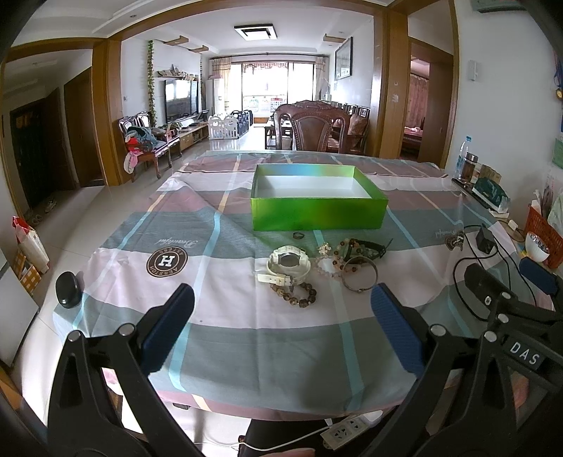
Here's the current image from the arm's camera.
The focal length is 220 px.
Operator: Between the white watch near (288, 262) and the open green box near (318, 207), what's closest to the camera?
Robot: The white watch, I think.
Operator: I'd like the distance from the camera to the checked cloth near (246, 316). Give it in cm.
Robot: It's roughly 26.5 cm from the lens.
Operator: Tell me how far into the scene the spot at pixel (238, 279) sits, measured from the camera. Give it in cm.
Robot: It's roughly 32.0 cm from the lens.
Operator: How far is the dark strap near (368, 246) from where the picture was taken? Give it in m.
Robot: Approximately 0.371 m.
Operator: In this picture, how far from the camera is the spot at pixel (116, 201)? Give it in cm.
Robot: 215.7 cm, roughly.
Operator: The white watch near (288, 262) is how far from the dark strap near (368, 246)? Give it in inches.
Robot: ~6.0 in
